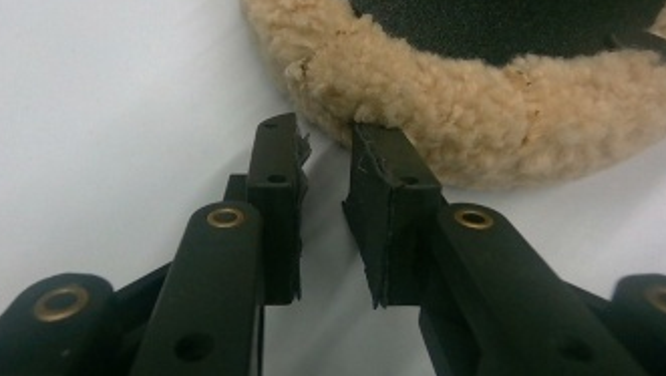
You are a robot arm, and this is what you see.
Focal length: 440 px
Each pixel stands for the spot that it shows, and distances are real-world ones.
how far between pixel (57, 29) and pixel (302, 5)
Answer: 8.1 centimeters.
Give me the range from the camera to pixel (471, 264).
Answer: 6.5 centimeters.
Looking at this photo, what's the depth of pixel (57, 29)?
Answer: 12.8 centimeters.
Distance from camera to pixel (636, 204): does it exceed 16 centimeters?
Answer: No.
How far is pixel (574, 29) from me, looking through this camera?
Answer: 11.3 centimeters.
